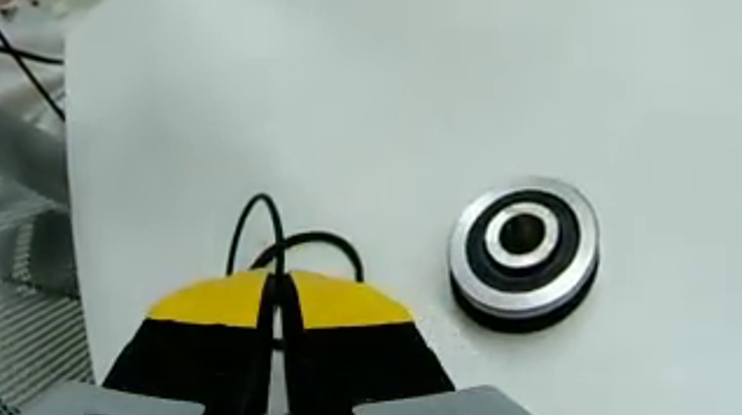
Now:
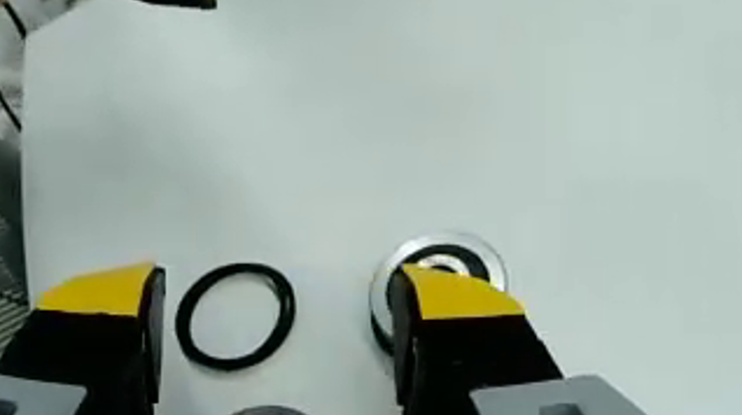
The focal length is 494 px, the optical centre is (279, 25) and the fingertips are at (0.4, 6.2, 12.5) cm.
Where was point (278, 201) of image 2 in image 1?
[328, 170]
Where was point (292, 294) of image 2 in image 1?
[361, 262]
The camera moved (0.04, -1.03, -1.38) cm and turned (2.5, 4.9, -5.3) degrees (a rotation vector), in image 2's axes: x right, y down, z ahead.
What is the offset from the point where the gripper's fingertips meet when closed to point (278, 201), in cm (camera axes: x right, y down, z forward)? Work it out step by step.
Match in image 1: (328, 170)
Lens distortion: too large to triangulate
Depth ~ 20.2 cm
Right of the camera ~ 0.0 cm
Down from the camera ~ 7.6 cm
Offset = (right, down, depth) - fingertips = (0.0, 7.6, 20.2) - (0.4, 6.2, 12.5) = (-0.4, 1.4, 7.7) cm
Is that point where the fingertips would close? no
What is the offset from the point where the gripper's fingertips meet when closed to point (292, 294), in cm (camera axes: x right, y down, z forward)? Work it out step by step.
Match in image 1: (361, 262)
Lens distortion: too large to triangulate
Depth ~ 15.5 cm
Right of the camera ~ 0.5 cm
Down from the camera ~ 9.5 cm
Offset = (right, down, depth) - fingertips = (0.5, 9.5, 15.5) - (0.4, 6.2, 12.5) = (0.1, 3.3, 3.0) cm
Is that point where the fingertips would close? no
